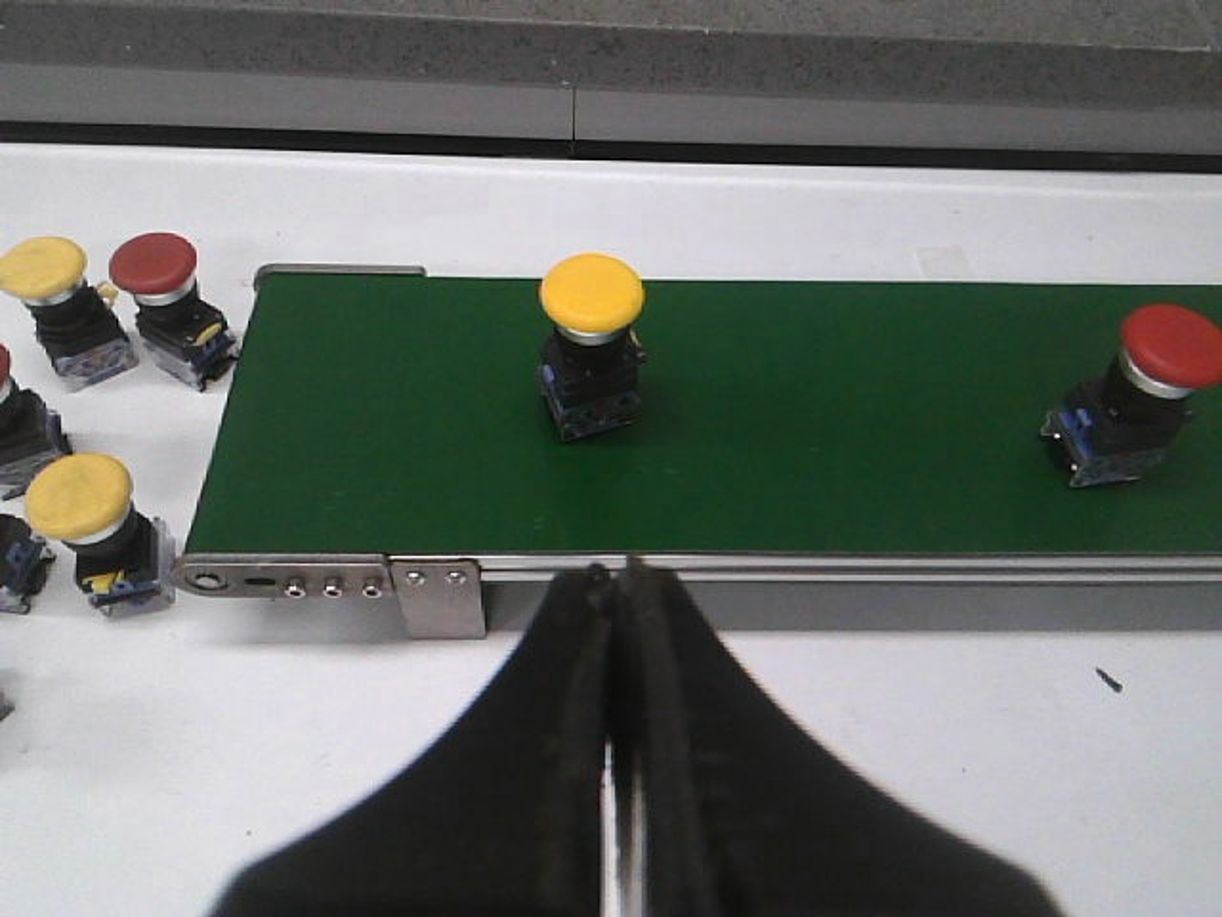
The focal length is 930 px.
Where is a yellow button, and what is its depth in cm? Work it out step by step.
Position in the image: (592, 295)
Edge pixels: (541, 293), (644, 293)
Size in pixels = 644 - 541 = 103 px
Physical size ≈ 3.7 cm
Depth = focal length * physical size / size in pixels = 930 * 3.7 / 103 = 33.4 cm
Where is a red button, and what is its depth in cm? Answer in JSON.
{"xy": [155, 262], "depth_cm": 42.9}
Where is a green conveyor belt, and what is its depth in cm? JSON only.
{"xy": [825, 419], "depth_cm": 40.3}
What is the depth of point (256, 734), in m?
0.379
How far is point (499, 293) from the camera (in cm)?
43.8
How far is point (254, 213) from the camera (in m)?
0.559
